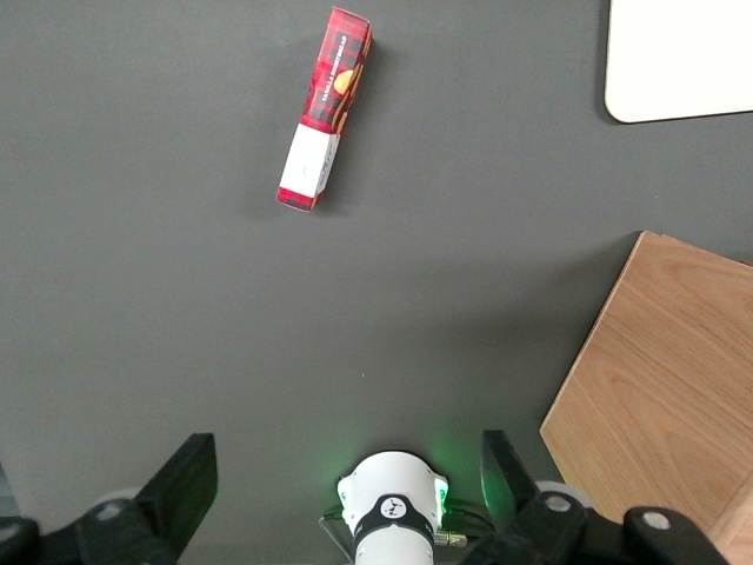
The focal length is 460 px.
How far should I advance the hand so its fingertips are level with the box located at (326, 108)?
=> around 36.4 centimeters
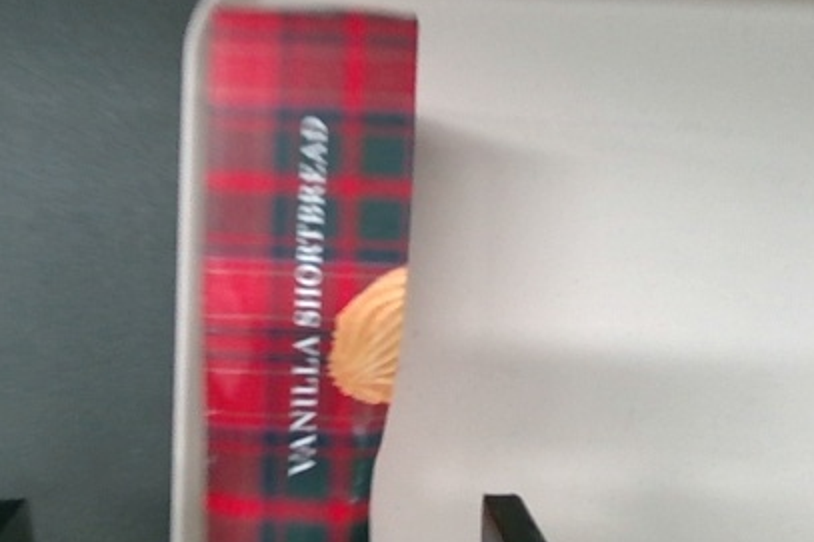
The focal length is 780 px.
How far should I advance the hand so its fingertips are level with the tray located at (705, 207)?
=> around 9.8 centimeters
